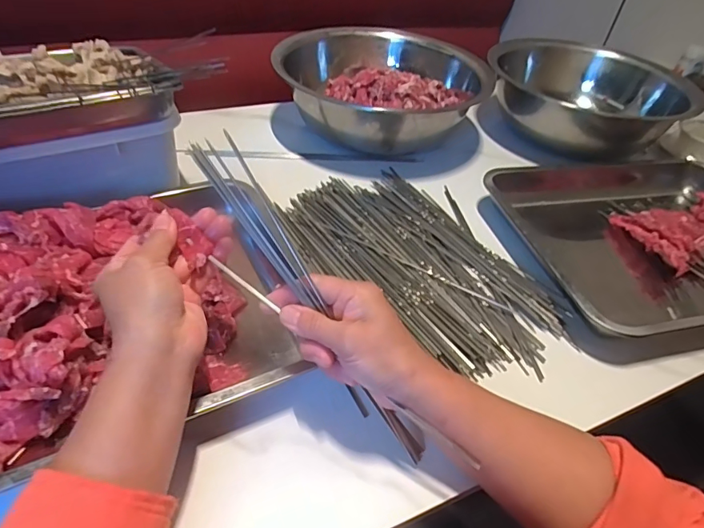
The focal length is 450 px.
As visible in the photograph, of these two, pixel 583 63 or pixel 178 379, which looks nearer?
pixel 178 379

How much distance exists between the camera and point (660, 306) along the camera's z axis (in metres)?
0.58

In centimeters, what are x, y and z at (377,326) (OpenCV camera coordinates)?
(1.8, 4.3, 31.7)

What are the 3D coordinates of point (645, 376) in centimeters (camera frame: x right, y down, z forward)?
(29.2, 11.2, 45.4)

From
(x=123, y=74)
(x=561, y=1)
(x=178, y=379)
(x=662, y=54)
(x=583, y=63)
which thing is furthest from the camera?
(x=561, y=1)

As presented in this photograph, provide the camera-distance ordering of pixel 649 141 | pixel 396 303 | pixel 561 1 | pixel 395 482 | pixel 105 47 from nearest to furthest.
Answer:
pixel 395 482, pixel 396 303, pixel 105 47, pixel 649 141, pixel 561 1

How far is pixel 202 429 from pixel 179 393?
0.268ft

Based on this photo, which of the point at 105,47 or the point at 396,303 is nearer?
the point at 396,303

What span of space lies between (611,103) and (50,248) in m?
0.95

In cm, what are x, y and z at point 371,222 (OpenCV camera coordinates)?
(2.5, -5.3, 57.7)

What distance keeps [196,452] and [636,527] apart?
0.31 m

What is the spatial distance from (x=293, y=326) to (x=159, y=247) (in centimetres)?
11.3

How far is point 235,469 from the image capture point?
35.0 cm

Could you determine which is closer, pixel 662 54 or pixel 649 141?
pixel 649 141

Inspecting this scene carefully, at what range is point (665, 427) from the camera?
1.40m

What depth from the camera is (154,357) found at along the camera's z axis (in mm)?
290

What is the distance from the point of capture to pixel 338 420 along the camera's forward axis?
0.39 meters

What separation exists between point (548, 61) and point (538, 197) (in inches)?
16.03

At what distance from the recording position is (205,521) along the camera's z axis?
323 millimetres

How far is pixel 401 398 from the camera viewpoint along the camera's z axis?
0.32 m

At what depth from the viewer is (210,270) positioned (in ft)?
1.19

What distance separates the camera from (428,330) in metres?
0.45

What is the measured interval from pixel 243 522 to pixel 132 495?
10.0 centimetres
